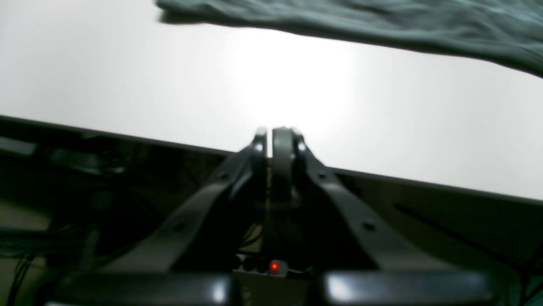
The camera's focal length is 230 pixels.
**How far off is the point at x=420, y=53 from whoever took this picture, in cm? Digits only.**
14.7

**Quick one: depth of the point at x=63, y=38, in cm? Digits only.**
15.7

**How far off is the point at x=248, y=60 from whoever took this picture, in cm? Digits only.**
14.6

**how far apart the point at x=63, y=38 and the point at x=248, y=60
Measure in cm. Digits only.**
13.2

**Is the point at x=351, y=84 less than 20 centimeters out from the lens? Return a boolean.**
true

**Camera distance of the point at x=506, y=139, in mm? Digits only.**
131

